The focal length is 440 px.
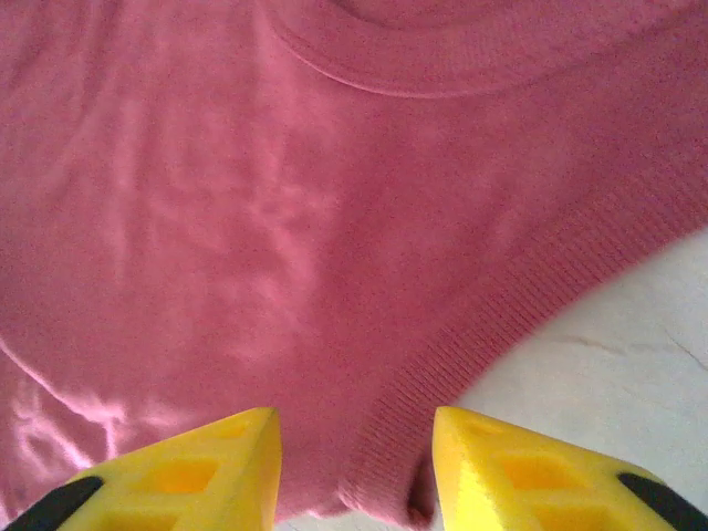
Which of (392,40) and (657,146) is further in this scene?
(392,40)

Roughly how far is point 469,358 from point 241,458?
82 millimetres

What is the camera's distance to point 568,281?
0.116 meters

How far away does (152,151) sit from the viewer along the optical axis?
19.2 centimetres

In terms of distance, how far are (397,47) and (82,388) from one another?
0.776 feet

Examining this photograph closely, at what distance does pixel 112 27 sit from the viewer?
19.7 cm

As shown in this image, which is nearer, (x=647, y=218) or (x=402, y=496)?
(x=647, y=218)

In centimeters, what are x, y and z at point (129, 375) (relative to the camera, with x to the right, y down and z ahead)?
(-11.0, 5.4, 21.6)

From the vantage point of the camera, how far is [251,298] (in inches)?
6.74

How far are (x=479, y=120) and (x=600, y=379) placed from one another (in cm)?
7.9

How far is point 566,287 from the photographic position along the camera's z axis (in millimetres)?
116

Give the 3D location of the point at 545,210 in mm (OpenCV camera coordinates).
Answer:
(53, -15, 117)

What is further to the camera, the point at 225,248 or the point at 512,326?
the point at 225,248

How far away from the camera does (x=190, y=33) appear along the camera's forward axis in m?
0.174

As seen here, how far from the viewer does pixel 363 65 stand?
0.455 ft

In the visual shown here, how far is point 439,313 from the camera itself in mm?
135

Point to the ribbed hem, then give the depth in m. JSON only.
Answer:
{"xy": [465, 365], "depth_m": 0.132}

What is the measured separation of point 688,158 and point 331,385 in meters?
0.123
